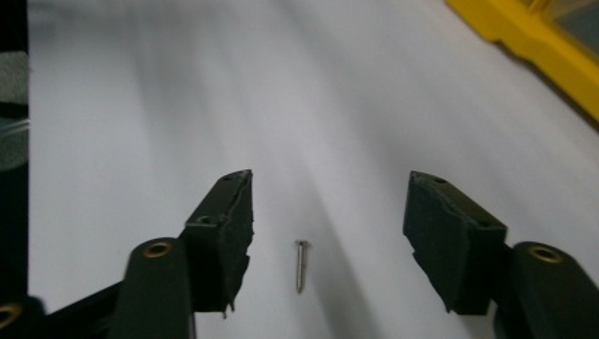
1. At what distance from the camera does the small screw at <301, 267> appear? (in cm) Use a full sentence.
The distance between the lens and the small screw at <301, 267> is 15 cm.
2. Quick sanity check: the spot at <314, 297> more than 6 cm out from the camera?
yes
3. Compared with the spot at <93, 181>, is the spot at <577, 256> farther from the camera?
no
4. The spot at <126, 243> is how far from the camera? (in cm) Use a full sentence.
In this image, the depth of the spot at <126, 243> is roughly 17 cm.
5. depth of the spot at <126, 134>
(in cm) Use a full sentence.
In this image, the depth of the spot at <126, 134> is roughly 20 cm.
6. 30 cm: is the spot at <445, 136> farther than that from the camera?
no
